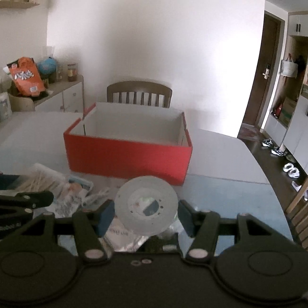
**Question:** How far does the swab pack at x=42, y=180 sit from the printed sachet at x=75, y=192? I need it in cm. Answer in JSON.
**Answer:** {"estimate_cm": 17.4}

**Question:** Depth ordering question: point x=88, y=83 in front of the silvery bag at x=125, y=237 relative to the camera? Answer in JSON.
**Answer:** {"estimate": false}

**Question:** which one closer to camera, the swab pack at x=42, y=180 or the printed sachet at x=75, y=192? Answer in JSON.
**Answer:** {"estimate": "swab pack"}

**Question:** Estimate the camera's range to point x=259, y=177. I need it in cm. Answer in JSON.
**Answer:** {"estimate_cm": 46.6}

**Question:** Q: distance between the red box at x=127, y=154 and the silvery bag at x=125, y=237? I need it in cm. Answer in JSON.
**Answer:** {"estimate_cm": 17.2}

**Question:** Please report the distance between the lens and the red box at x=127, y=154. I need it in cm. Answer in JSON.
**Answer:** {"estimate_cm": 36.2}

